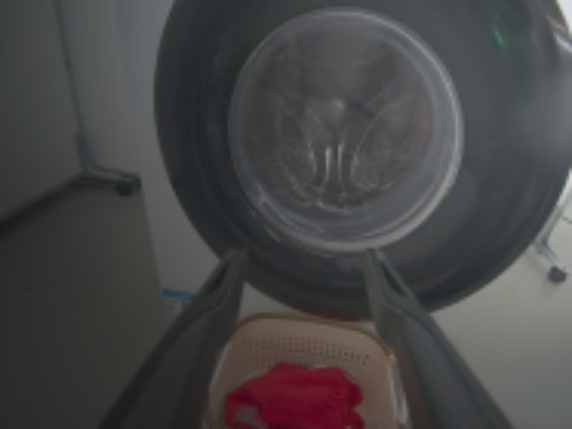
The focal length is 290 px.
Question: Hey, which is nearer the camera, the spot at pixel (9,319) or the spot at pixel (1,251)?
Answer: The spot at pixel (9,319).

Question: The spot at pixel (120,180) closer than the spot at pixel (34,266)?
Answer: No.

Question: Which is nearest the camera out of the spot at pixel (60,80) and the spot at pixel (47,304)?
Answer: The spot at pixel (47,304).

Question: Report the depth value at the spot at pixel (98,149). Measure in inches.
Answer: About 41.4 inches.

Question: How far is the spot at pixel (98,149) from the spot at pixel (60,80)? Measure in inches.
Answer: About 9.0 inches.

